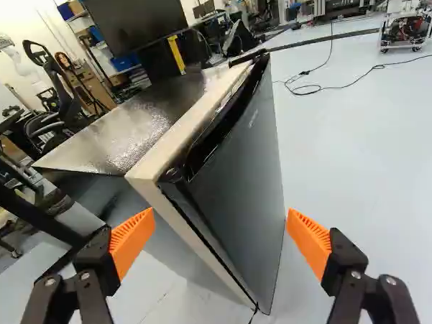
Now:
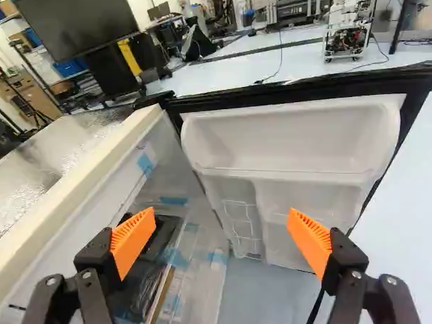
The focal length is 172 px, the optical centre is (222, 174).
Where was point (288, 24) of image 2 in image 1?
[337, 15]
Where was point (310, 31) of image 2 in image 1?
[362, 22]
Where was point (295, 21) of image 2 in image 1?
[345, 12]
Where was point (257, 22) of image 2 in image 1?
[303, 15]
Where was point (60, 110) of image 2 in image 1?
[113, 101]
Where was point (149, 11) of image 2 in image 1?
[194, 9]
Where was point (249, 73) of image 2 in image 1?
[294, 64]
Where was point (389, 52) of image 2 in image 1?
out of view
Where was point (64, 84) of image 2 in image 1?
[118, 78]
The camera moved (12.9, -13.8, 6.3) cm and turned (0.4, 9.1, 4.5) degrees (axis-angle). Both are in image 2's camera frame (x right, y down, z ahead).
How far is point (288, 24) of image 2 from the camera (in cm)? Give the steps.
In image 1: (337, 15)
Lens distortion: too large to triangulate
Depth: about 530.1 cm
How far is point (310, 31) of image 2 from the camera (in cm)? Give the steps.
In image 1: (362, 22)
Lens distortion: too large to triangulate
Depth: about 445.6 cm
